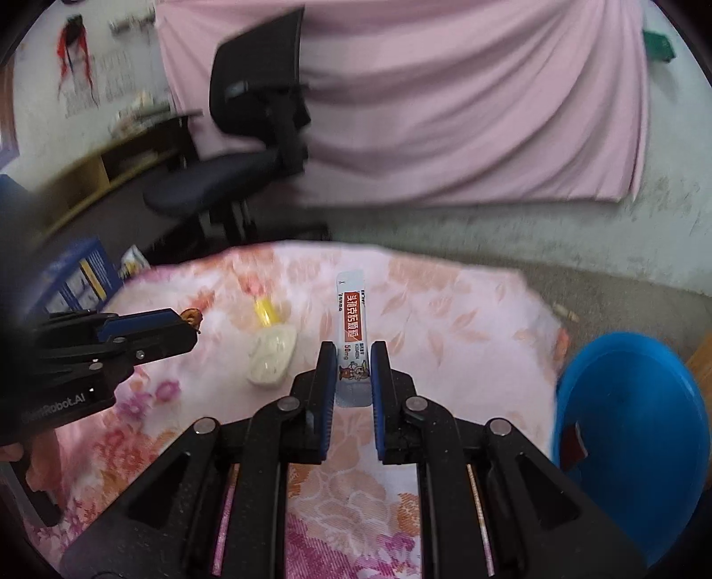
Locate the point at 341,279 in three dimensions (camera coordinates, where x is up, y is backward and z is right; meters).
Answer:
(0.003, -0.150, -0.006)

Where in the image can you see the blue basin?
(632, 428)

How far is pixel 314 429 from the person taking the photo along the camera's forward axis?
0.07 meters

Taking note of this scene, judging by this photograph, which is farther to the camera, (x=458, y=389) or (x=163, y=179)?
(x=163, y=179)

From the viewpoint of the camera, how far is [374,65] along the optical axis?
2.158 ft

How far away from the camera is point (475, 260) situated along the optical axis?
1.04 m

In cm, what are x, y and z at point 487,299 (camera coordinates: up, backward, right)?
(-1.3, -21.1, 11.5)

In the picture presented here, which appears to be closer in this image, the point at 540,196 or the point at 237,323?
the point at 237,323

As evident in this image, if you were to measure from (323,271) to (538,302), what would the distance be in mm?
220

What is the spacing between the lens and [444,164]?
813mm

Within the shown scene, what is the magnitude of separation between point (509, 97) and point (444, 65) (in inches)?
9.02

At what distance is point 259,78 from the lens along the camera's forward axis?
2.138 ft

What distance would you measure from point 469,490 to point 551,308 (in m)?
1.03

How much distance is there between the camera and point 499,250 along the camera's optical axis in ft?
3.36

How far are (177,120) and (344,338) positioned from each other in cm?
108.2

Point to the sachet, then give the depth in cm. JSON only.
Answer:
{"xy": [352, 339], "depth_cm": 12.6}

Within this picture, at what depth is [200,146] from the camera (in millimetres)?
869

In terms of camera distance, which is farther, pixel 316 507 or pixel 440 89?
pixel 440 89

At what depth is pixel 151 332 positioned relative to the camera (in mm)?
115
